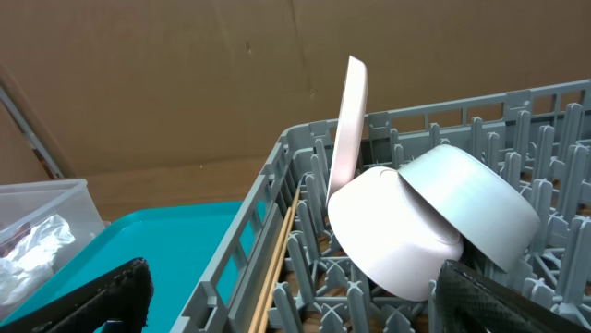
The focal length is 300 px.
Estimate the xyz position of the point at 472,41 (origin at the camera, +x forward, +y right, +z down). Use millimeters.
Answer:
(478, 289, -199)

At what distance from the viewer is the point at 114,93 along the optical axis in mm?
711

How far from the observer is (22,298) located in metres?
0.387

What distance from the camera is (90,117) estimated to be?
0.767 metres

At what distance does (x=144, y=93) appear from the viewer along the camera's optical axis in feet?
2.257

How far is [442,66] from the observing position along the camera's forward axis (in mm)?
505

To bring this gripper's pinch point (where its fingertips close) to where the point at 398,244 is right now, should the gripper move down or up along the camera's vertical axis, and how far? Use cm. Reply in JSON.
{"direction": "down", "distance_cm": 2.3}

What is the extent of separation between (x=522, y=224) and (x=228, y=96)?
0.551m

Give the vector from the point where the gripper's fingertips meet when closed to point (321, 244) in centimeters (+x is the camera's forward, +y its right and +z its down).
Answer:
(27.4, 3.6, 6.3)

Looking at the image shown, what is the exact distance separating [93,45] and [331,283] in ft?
2.348

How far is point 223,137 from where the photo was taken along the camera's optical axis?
689mm

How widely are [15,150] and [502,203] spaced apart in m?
1.167

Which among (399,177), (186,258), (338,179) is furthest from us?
(186,258)

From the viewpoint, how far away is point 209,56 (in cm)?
60.2

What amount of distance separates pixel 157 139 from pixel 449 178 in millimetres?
693

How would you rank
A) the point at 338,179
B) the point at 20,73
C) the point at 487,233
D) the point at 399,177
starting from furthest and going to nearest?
1. the point at 20,73
2. the point at 338,179
3. the point at 399,177
4. the point at 487,233

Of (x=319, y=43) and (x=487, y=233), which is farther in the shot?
(x=319, y=43)

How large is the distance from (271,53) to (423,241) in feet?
1.514

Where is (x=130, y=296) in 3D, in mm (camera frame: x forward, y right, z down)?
(84, -46, 37)

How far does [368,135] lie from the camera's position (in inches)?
18.24

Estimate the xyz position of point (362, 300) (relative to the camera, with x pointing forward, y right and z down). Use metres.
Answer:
(0.195, 0.045, 0.088)

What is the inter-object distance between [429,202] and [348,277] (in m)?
0.126

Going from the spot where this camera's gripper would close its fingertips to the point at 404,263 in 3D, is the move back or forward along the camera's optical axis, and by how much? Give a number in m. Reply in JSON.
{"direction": "forward", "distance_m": 0.121}

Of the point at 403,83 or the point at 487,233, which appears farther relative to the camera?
the point at 403,83

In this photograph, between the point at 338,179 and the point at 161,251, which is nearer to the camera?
the point at 338,179

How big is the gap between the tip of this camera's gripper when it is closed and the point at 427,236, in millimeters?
155

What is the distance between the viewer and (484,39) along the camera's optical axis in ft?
1.550
